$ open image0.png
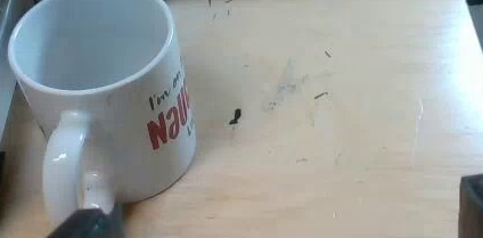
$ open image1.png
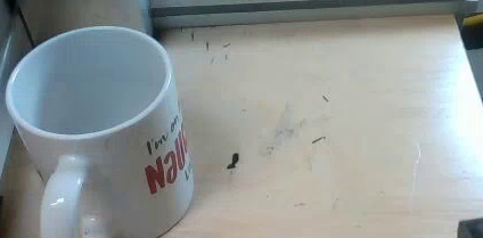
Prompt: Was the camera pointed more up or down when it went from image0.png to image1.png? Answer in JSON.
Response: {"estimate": "up"}

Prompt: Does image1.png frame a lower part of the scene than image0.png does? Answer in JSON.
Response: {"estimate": "no"}

